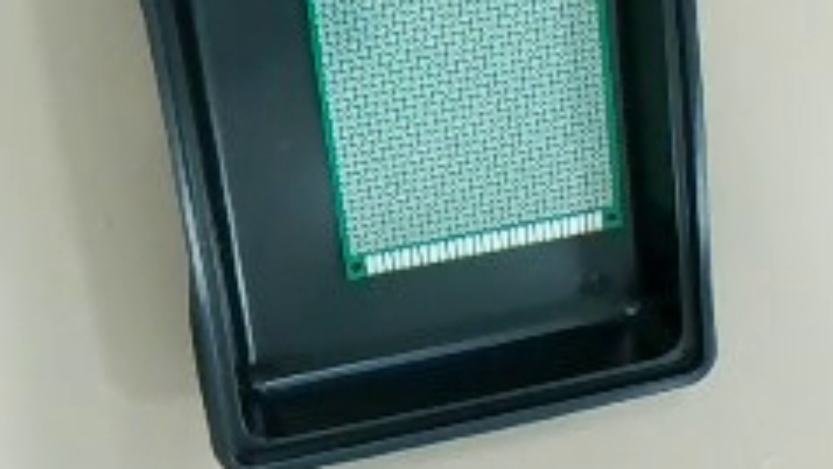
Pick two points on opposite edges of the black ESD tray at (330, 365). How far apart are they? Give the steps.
True size ~ 13.2 cm
Edges: (164, 103), (695, 31)
Size in the image = sqrt((695 - 164)**2 + (103 - 31)**2) = 536 px
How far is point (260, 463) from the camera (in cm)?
31.8
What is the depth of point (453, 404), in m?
0.333
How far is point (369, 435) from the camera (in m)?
0.329
